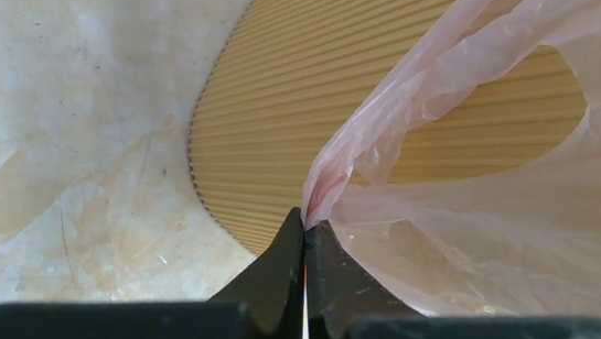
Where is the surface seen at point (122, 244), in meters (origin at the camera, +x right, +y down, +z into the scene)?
(-0.082, 0.035, 0.220)

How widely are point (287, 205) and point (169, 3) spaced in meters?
0.121

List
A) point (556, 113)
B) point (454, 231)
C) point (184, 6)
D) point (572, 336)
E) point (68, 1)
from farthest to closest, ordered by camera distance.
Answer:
point (184, 6) → point (68, 1) → point (454, 231) → point (556, 113) → point (572, 336)

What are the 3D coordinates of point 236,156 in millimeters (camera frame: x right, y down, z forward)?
(-29, -6, 217)

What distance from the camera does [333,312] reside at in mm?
73

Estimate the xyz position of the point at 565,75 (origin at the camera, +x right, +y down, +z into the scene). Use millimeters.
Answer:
(71, -25, 126)

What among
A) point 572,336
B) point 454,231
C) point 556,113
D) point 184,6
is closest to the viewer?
point 572,336

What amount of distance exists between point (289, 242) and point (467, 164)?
2.48 inches

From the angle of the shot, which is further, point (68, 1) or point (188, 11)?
point (188, 11)

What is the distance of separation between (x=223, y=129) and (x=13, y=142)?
86 millimetres

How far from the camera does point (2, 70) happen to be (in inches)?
7.25

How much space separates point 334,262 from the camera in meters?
0.100

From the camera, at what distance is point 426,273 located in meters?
0.154

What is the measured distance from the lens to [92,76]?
0.210m

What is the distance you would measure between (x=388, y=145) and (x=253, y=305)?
0.087 metres

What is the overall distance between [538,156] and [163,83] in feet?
0.571

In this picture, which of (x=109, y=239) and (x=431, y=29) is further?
(x=109, y=239)

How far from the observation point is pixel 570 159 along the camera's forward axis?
0.127 m

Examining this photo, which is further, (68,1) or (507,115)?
(68,1)

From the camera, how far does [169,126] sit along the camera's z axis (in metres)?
0.237

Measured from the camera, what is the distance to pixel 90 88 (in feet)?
0.686

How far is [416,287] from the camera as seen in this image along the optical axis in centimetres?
15.6

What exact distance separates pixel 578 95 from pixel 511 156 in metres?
0.024
